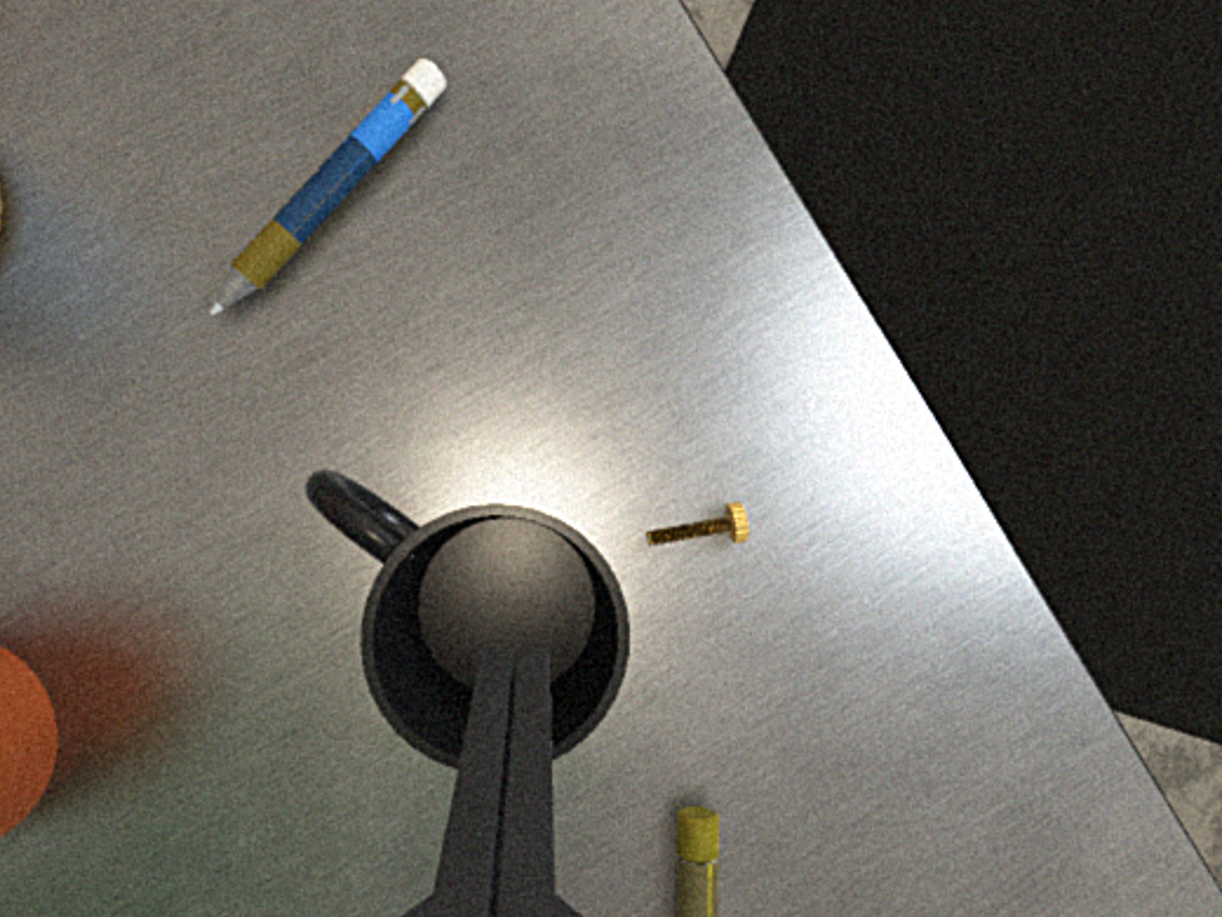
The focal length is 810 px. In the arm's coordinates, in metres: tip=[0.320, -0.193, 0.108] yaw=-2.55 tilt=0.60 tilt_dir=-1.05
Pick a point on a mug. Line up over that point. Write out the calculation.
Mug: pixel (475, 610)
Going straight down, the gripper lands at: (525, 613)
Gap right in the picture ≈ -0.017 m
Gap up in the picture ≈ 0.001 m
Picture right, in the arm's axes = (cos(yaw), sin(yaw)) = (cos(-2.55), sin(-2.55)) = (-0.830, -0.558)
Picture up, in the arm's axes = (-sin(yaw), cos(yaw)) = (0.558, -0.830)
Move = gap right × picture right + gap up × picture up = -0.017 × (-0.830, -0.558) + 0.001 × (0.558, -0.830) = (0.015, 0.009) m
Goal = tip + move = (0.320, -0.193) + (0.015, 0.009) = (0.335, -0.184) m
Length of the move = √(0.015² + 0.009²) = 0.017 m
Lined up before moving (within 0.02 m)? 0.017 < 0.02, so yes
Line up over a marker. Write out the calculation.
Marker: pixel (699, 897)
Going straight down, the gripper lands at: (525, 613)
Gap right in the picture ≈ 0.059 m
Gap up in the picture ≈ -0.094 m
Picture right, in the arm's axes = (cos(yaw), sin(yaw)) = (cos(-2.55), sin(-2.55)) = (-0.830, -0.558)
Picture up, in the arm's axes = (-sin(yaw), cos(yaw)) = (0.558, -0.830)
Move = gap right × picture right + gap up × picture up = 0.059 × (-0.830, -0.558) + (-0.094) × (0.558, -0.830) = (-0.101, 0.045) m
Goal = tip + move = (0.320, -0.193) + (-0.101, 0.045) = (0.219, -0.148) m
Length of the move = √((-0.101)² + 0.045²) = 0.111 m
Lined up before moving (within 0.02 m)? 0.111 ≥ 0.02, so no
